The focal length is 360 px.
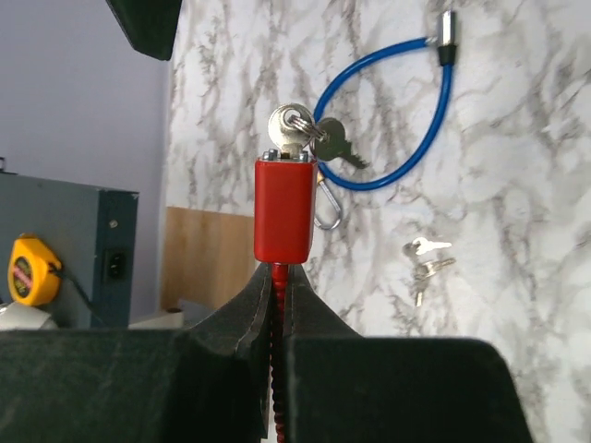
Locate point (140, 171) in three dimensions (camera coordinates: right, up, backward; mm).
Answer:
(-307, 107, -703)

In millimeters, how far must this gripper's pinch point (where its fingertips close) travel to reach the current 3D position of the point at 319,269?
407

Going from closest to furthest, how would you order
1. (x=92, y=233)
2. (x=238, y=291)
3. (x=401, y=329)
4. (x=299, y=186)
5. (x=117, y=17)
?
(x=299, y=186) → (x=117, y=17) → (x=92, y=233) → (x=401, y=329) → (x=238, y=291)

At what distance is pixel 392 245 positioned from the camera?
49.3 cm

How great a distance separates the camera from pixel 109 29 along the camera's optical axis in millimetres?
621

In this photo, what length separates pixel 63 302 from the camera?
0.340 m

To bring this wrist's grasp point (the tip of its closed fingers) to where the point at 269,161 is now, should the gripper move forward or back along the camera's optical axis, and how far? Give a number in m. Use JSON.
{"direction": "back", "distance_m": 0.046}

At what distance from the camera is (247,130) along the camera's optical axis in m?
0.621

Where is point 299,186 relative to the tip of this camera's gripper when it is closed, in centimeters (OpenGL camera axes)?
(0.7, 3.0, 4.6)

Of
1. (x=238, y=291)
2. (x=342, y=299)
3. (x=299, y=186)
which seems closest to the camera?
(x=299, y=186)

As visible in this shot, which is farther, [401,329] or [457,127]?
[401,329]

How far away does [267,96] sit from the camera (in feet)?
1.967

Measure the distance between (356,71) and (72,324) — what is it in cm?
46.7

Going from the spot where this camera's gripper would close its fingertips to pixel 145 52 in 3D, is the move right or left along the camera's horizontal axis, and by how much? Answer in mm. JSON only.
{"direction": "left", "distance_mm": 49}

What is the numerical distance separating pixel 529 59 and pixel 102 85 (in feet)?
2.102

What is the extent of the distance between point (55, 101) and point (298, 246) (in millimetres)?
619

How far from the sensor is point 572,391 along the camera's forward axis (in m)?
0.391

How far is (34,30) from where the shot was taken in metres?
0.523

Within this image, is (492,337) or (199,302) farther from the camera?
(199,302)

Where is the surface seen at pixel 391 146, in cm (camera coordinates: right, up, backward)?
(12.7, 10.9, -49.3)

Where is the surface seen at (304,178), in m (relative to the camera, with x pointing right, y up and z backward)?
(0.002, 0.014, -0.103)

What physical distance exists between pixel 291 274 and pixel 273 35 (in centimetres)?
57.3

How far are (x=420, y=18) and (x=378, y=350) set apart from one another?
54.4cm

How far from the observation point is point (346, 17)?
525 mm

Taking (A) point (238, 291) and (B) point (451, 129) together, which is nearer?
(B) point (451, 129)

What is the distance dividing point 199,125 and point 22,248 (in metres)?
0.408

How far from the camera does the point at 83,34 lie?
584 mm
